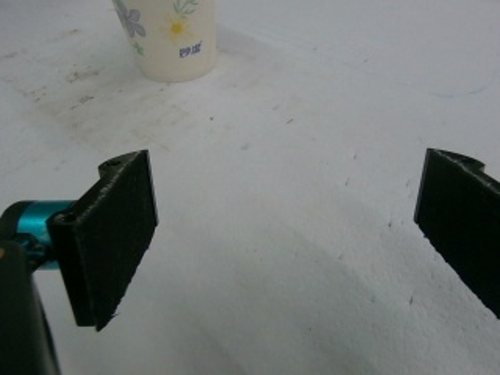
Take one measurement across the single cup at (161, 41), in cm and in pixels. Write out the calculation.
Real size: about 5.0 cm
Edge pixels: (130, 41), (214, 41)
Size in the image = 214 - 130 = 84 px
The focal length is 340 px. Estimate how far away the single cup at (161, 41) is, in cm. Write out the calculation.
Distance from the camera = focal length * real size / size in the image = 340 * 5.0 / 84 = 20.2 cm
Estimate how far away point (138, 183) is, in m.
0.10
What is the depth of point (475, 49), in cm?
23.0
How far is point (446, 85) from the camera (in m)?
0.20
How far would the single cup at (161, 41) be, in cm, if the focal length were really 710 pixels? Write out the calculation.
Distance from the camera = focal length * real size / size in the image = 710 * 5.0 / 84 = 42.3 cm
